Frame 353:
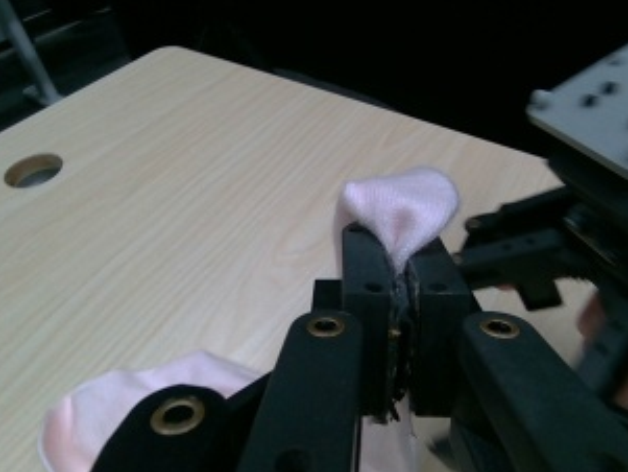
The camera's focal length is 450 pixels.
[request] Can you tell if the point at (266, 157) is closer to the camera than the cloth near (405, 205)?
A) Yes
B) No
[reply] B
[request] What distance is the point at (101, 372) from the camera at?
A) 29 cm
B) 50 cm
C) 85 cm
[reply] A
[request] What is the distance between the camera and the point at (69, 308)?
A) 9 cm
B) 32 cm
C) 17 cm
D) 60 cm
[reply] B
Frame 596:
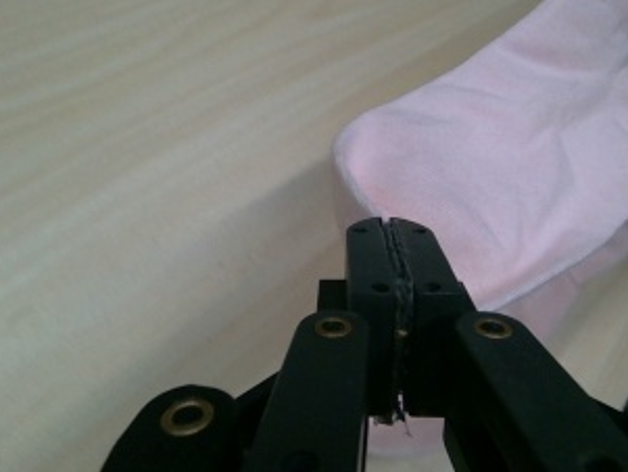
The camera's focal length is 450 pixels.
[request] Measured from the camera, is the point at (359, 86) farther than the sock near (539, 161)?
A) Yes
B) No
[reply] A
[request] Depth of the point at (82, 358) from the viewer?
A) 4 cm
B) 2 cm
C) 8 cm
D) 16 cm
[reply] D
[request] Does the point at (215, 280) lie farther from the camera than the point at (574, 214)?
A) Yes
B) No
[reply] A
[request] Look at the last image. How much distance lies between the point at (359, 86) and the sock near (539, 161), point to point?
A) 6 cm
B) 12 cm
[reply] B
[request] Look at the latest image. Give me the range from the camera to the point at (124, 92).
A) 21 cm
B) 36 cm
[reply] A
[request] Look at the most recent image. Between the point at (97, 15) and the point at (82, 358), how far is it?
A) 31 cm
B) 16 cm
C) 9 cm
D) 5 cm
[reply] B
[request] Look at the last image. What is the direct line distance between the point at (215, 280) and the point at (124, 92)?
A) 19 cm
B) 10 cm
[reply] B
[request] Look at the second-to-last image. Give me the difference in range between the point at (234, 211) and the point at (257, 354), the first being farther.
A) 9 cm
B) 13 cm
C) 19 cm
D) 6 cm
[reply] A
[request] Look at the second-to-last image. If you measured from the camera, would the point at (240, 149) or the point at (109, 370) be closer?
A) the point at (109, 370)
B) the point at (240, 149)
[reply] A
